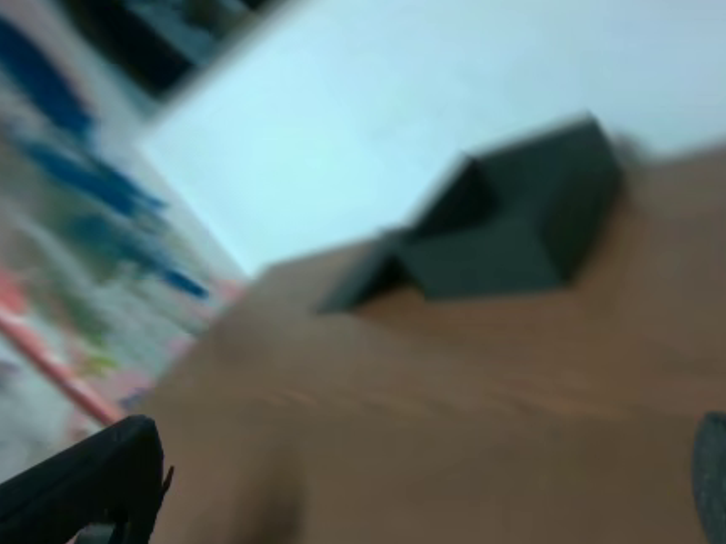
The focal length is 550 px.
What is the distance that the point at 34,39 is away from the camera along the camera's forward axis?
1.119m

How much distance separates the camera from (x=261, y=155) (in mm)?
1010

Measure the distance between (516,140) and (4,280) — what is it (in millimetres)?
977

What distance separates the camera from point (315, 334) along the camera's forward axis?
2.436ft

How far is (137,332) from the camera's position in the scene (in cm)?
123.1

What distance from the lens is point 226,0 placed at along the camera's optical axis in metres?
0.853

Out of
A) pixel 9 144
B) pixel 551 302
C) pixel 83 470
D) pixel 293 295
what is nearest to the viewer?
pixel 83 470

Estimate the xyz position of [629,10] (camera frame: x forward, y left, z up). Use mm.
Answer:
(515, -268, 263)

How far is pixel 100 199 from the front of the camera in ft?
3.903

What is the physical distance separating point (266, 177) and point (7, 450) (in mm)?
692

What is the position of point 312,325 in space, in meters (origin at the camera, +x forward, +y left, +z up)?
(0.771, 0.067, -0.074)

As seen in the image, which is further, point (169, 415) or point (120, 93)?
point (120, 93)

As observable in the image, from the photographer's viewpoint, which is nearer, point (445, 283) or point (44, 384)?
point (445, 283)

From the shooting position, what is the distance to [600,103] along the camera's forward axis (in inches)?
23.17

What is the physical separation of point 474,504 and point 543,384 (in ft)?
0.345

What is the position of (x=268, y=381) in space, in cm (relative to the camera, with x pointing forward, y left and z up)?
(71.8, 11.8, -13.9)

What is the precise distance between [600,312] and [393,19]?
458 millimetres

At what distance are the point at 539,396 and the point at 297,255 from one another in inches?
29.60

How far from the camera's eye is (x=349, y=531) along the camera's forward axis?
418 millimetres

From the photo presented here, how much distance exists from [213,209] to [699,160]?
97.0 cm

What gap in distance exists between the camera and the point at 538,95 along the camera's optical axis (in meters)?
0.627

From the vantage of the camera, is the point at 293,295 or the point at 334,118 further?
the point at 293,295

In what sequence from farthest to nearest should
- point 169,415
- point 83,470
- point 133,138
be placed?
point 133,138, point 169,415, point 83,470
